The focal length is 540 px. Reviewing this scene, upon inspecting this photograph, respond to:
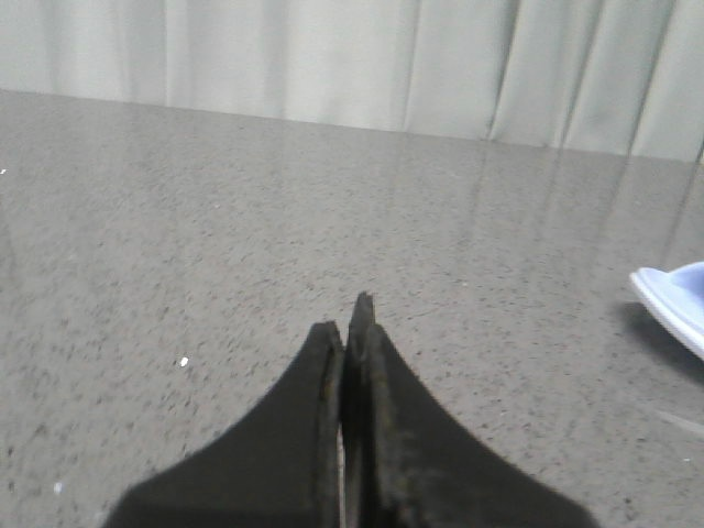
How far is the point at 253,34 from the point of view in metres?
0.681

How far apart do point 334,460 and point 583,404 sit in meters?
0.229

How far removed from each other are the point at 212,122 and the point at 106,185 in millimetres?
243

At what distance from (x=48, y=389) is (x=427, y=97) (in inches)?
22.80

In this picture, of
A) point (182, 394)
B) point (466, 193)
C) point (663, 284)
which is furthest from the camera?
point (466, 193)

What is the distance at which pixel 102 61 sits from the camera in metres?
0.696

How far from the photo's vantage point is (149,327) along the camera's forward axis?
0.290 metres

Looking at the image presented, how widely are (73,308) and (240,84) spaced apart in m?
0.476

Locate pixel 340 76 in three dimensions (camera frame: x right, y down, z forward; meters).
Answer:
(-0.016, -0.212, 0.701)

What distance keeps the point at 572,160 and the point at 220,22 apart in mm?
476

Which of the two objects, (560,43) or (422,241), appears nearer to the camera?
(422,241)

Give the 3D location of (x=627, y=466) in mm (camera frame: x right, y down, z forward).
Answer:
(119, 99, 236)

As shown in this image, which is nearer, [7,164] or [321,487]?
[321,487]

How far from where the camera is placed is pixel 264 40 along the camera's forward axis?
68.4 cm

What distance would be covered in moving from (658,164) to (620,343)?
490mm

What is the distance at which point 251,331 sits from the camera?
0.295 m

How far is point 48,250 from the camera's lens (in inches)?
13.89

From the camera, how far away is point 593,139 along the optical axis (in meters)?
0.737

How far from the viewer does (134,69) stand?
700mm

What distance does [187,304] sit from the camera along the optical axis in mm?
313

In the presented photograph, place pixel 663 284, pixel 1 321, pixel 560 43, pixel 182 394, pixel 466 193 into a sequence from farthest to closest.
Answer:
pixel 560 43, pixel 466 193, pixel 663 284, pixel 1 321, pixel 182 394

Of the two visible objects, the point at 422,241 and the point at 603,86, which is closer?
the point at 422,241

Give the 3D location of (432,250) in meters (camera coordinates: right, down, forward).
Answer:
(0.061, 0.008, 0.413)
